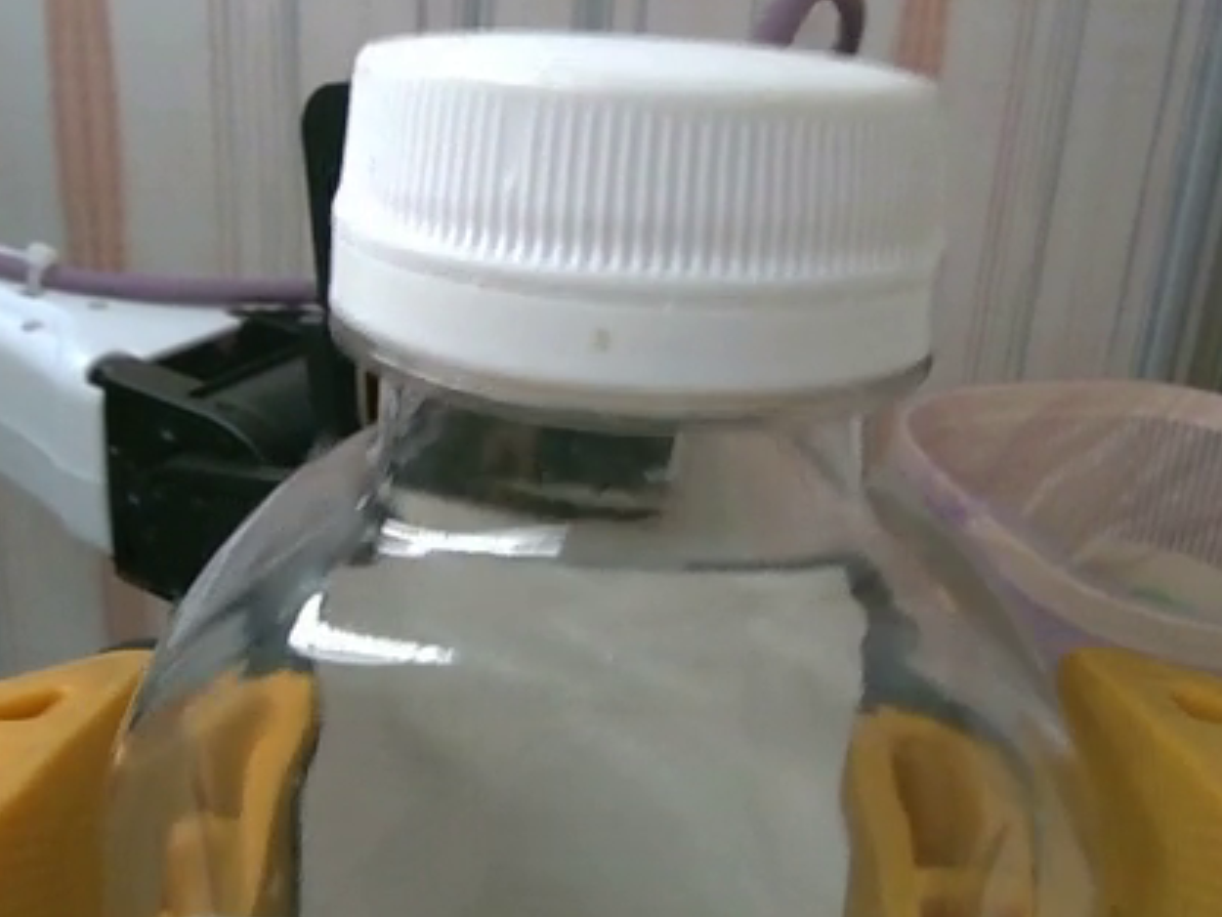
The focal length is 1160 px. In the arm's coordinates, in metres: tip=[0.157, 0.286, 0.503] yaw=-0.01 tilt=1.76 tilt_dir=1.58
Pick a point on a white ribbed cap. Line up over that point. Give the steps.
White ribbed cap: at (640, 215)
Going straight down, the gripper lands at: (614, 705)
Error right in the picture: about -0.001 m
Error up in the picture: about -0.002 m
Picture right, in the arm's axes = (cos(yaw), sin(yaw)) = (cos(-0.01), sin(-0.01)) = (1.000, -0.010)
Picture up, in the arm's axes = (-sin(yaw), cos(yaw)) = (0.010, 1.000)
Move = error right * picture right + error up * picture up = -0.001 * (1.000, -0.010) + (-0.002) * (0.010, 1.000) = (-0.001, -0.002) m
New position = tip + move = (0.157, 0.286) + (-0.001, -0.002) = (0.156, 0.284) m
Distance to move = sqrt((-0.001)^2 + (-0.002)^2) = 0.002 m
Lined up before the move (within 0.02 m)? 0.002 < 0.02, so yes
